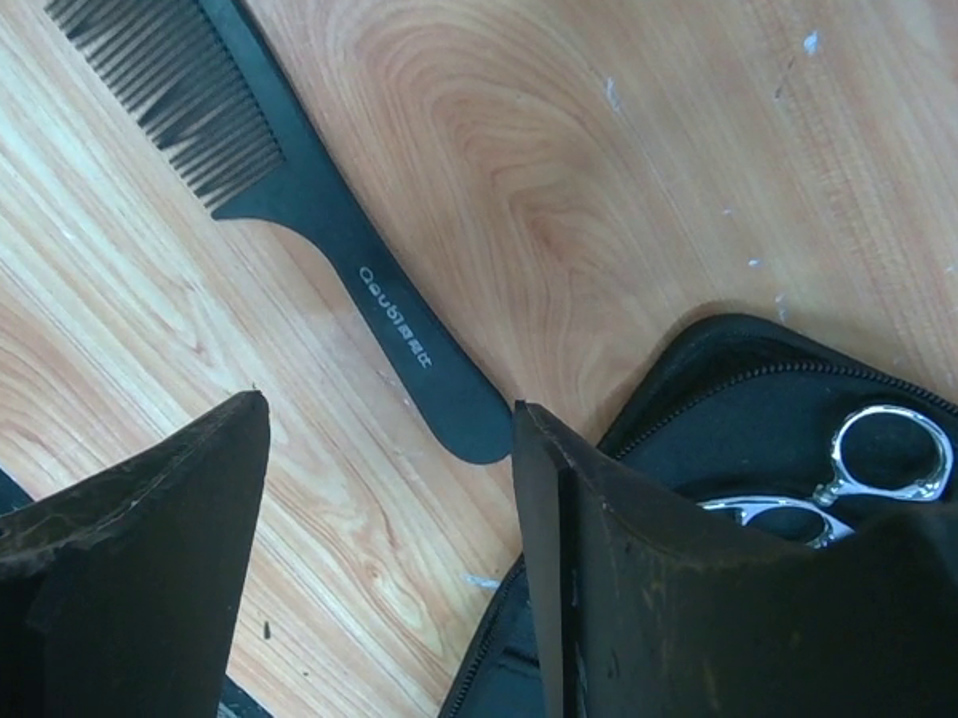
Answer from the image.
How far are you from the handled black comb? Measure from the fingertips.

My estimate: 100mm.

